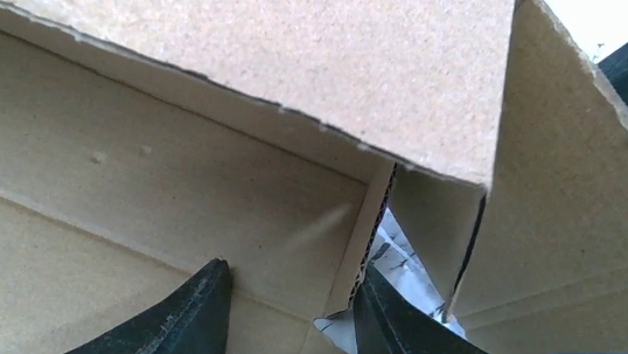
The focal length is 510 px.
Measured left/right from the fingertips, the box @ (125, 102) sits 0.05 m left.
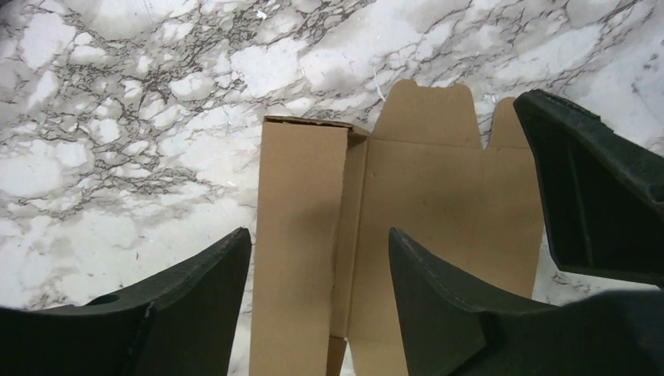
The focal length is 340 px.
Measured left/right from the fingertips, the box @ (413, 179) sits 0.07 m right.
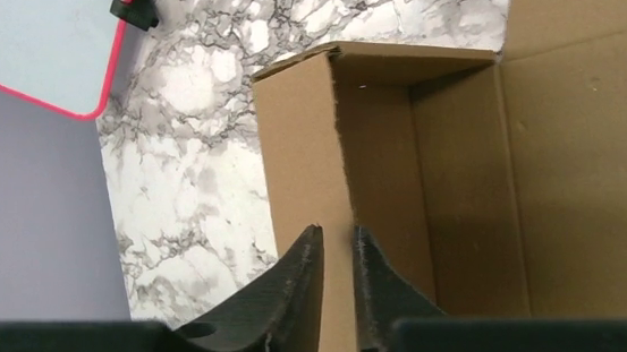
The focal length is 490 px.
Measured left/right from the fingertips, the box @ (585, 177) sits 0.10 m right.
